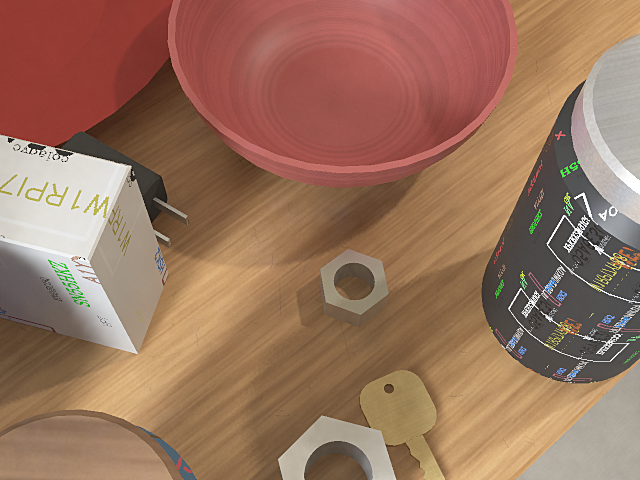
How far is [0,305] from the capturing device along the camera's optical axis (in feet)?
1.035

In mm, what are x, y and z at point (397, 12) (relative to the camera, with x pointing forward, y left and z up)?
(394, -38, 110)

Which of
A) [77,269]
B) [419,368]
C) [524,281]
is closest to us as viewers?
[77,269]

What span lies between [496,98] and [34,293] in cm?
19.2

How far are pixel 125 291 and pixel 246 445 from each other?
0.076 meters

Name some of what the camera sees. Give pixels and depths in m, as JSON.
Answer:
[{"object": "bowl", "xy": [343, 80], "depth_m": 0.387}]

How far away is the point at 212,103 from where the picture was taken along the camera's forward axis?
354 mm

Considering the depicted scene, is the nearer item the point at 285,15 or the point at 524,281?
the point at 524,281

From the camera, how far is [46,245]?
252 mm

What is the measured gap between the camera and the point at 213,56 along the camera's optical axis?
1.211 feet

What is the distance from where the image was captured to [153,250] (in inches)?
12.32

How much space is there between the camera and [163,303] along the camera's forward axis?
0.337 meters

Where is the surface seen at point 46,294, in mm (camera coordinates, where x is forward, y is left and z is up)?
(289, 97, -19)

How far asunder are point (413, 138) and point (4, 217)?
18.5 cm

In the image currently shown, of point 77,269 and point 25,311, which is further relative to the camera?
point 25,311

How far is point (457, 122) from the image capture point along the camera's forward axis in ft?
1.164

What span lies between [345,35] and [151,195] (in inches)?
5.15

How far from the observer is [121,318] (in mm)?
294
